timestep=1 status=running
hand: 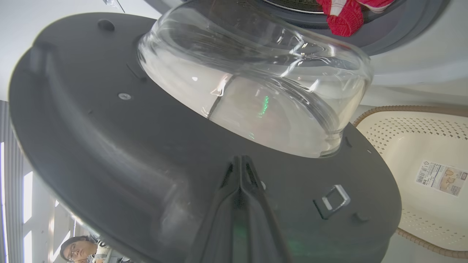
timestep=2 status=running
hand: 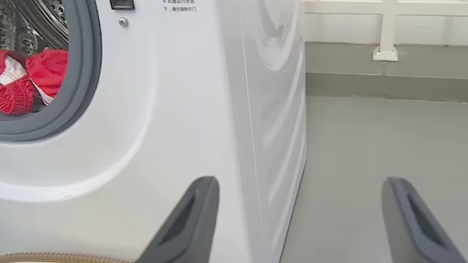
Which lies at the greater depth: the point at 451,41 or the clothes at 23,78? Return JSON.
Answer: {"answer": "point at 451,41"}
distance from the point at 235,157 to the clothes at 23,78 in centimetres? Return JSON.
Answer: {"answer_cm": 30.7}
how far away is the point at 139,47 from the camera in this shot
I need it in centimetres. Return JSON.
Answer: {"answer_cm": 39.1}
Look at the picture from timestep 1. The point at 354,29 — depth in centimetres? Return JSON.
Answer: {"answer_cm": 29.1}
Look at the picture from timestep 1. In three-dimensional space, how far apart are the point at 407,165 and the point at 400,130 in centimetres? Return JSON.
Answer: {"answer_cm": 8.8}
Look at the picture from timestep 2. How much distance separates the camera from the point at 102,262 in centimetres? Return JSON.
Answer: {"answer_cm": 53.9}
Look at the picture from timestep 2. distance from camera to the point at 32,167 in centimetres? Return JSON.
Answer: {"answer_cm": 53.0}
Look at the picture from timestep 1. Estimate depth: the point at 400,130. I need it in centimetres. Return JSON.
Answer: {"answer_cm": 44.7}
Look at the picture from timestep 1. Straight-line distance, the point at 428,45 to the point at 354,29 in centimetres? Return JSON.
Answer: {"answer_cm": 10.7}
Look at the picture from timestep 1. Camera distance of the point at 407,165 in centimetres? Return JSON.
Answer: {"answer_cm": 42.9}
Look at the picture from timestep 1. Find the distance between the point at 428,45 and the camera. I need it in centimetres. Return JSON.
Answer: {"answer_cm": 21.8}
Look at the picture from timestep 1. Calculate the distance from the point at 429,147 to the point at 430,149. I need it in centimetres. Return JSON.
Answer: {"answer_cm": 0.4}
